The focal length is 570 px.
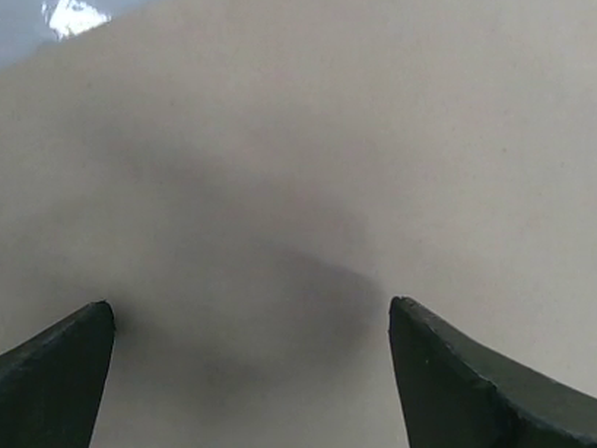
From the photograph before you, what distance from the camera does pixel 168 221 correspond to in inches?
5.86

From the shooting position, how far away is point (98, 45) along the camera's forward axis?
5.47 inches

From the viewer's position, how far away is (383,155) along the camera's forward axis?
156mm

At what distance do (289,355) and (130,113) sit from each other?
0.257ft

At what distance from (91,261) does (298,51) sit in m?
0.077

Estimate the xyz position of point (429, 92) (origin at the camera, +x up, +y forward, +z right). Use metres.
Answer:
(0.036, 0.155, 0.036)

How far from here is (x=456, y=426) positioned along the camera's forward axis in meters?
0.097

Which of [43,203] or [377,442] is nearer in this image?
[43,203]

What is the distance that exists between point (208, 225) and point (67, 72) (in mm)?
52

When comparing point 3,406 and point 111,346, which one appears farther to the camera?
point 111,346

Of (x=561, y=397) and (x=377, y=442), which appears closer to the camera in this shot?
(x=561, y=397)

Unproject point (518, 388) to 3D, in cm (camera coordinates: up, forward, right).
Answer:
(-2.5, 8.7, 3.3)

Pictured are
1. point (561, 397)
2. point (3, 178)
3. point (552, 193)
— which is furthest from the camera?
point (552, 193)

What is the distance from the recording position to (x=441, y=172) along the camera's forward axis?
15.9cm

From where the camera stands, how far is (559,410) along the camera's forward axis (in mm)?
78

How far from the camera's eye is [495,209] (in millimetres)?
164

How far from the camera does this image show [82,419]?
0.123 m

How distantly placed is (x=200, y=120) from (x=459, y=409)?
0.304ft

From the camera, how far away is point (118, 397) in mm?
154

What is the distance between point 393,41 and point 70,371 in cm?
11.3

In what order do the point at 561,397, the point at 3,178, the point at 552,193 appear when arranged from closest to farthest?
the point at 561,397 < the point at 3,178 < the point at 552,193

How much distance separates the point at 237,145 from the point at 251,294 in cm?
4.1

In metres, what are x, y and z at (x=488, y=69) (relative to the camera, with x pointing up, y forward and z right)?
(0.043, 0.157, 0.052)
